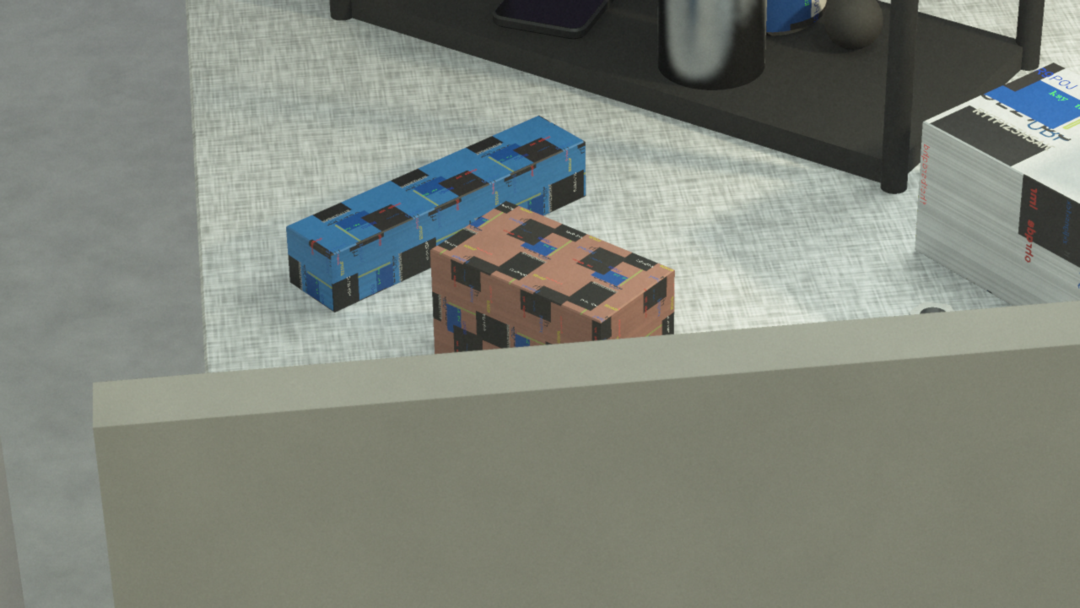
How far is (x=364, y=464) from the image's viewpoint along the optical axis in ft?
2.486

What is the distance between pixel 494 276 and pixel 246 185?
29.6cm

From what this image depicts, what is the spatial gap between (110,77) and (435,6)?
1.737 metres

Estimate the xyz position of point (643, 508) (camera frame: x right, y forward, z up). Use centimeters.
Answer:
(2.7, 77.7, -5.4)

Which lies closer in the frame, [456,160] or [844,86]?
[456,160]

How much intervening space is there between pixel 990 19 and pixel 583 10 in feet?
0.944

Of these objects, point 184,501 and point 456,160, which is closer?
point 184,501

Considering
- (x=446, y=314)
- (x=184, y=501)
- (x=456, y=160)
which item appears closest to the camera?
(x=184, y=501)

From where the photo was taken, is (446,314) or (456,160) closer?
(446,314)

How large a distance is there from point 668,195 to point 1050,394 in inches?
43.65

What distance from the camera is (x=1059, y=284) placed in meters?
1.723

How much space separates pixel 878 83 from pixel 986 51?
0.088 metres

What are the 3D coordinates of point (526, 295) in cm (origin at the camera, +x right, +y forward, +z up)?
(-0.8, 164.4, 0.4)

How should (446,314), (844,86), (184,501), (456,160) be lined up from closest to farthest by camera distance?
(184,501) → (446,314) → (456,160) → (844,86)

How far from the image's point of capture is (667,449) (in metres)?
0.767

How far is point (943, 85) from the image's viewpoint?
1954 mm

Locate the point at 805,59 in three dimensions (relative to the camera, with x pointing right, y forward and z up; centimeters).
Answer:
(17.9, 198.7, 16.4)

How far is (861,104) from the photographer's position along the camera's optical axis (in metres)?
1.935

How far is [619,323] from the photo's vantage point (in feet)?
5.350

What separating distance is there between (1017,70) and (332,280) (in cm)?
53.1

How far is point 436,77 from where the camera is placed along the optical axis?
201.1 centimetres

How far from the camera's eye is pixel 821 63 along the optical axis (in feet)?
6.503

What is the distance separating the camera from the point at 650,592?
31.21 inches
